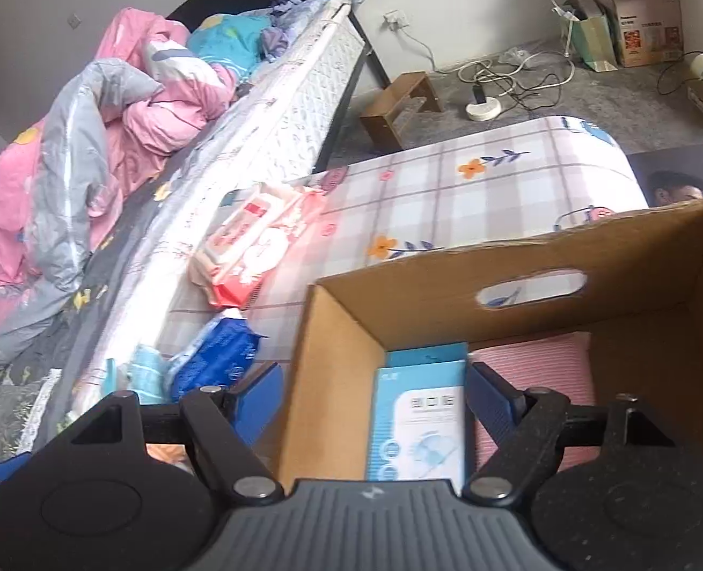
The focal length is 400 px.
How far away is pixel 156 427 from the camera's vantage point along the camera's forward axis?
0.267 ft

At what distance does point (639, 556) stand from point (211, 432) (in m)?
0.077

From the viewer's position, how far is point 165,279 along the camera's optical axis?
0.585m

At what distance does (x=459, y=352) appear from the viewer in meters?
0.310

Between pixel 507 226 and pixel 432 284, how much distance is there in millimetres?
158

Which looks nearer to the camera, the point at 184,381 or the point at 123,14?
the point at 184,381

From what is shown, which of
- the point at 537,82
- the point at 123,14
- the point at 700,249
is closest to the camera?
the point at 700,249

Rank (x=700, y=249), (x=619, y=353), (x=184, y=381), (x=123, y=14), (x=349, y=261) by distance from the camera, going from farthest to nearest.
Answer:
(x=123, y=14) > (x=349, y=261) > (x=184, y=381) > (x=619, y=353) > (x=700, y=249)

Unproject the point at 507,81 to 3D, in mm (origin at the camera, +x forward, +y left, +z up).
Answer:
(1333, -599, 794)

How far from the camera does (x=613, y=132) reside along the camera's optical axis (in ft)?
3.158

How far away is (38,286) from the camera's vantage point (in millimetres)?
864

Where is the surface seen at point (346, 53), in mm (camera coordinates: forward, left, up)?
(1358, 30, 883)

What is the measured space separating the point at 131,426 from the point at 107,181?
1.053 metres

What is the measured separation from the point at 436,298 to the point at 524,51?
162.3 centimetres

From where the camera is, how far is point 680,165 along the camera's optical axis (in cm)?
35.3

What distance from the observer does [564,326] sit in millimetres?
278

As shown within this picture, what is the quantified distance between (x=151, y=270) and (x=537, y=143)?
0.582m

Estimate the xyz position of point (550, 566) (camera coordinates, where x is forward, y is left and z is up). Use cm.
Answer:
(3.8, -2.5, -3.7)

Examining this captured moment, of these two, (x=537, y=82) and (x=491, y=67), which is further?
(x=491, y=67)

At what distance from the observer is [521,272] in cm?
24.2

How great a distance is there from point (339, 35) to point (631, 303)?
1.464 metres

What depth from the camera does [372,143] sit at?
144.5cm

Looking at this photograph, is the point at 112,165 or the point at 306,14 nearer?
the point at 112,165
